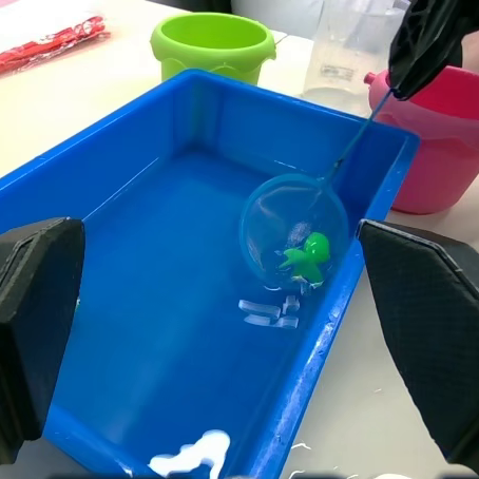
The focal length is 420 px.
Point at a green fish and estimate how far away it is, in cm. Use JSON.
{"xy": [314, 252], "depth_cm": 24.9}
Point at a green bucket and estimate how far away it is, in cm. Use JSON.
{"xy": [218, 41], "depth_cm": 38.3}
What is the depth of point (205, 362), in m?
0.216
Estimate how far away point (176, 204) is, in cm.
31.5
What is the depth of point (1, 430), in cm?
6.3
